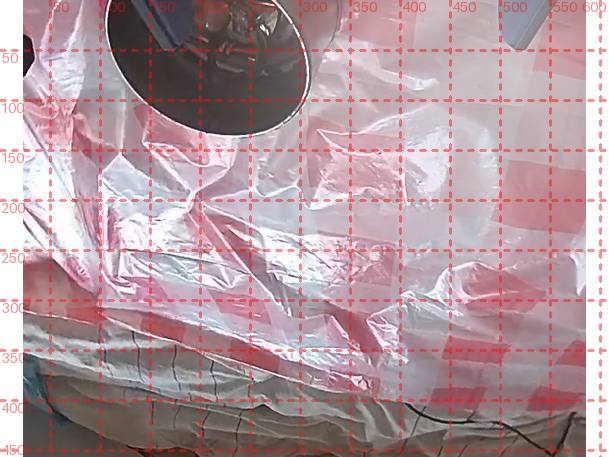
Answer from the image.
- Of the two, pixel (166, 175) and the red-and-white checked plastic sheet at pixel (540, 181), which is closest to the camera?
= red-and-white checked plastic sheet at pixel (540, 181)
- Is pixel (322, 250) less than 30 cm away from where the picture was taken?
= no
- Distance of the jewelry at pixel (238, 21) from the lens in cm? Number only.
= 23.0
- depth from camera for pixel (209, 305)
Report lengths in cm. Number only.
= 50.3
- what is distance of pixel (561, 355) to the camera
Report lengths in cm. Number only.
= 41.6
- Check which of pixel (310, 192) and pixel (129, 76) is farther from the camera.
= pixel (310, 192)
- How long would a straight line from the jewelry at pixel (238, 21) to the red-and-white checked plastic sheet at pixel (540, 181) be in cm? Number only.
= 17.7
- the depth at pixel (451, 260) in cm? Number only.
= 34.0
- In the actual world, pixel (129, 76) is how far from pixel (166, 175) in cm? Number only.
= 13.0
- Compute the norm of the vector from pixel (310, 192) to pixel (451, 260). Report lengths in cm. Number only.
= 10.9
